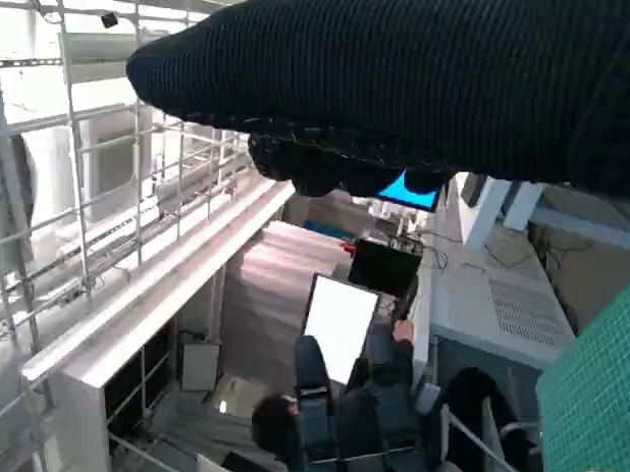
How far does the point @ (419,83) sit from the point at (537,164)? Tell me briefly. My estimate is 2.0cm.
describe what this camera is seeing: A tilted view of a cluttered indoor workspace with lit screens, cables and a white metal grid on the left, partly blocked by a dark ribbed object across the top.
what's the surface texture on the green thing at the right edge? fine woven or mesh-like texture
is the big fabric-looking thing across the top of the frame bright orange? no, it's black
Checking: how far is the point at (423,124) from my camera right now? Tell me briefly. It's roughly 6.1cm from the lens.
In three-dimensional space, how far apart are the point at (213,107) and the point at (281,97)? Tell me briefly. Approximately 1.4cm.
